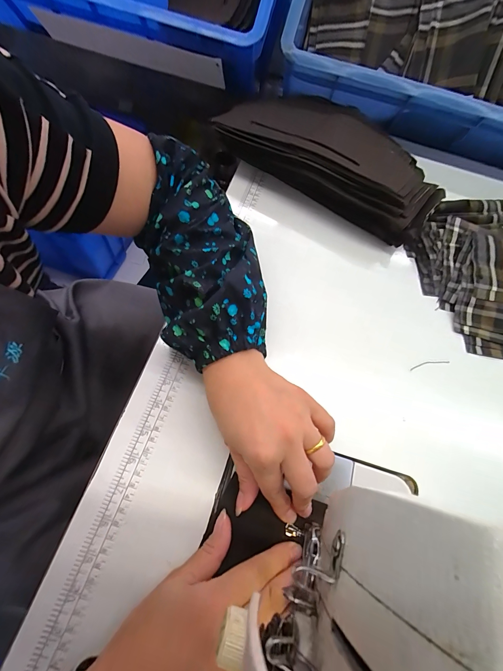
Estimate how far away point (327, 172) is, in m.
0.376
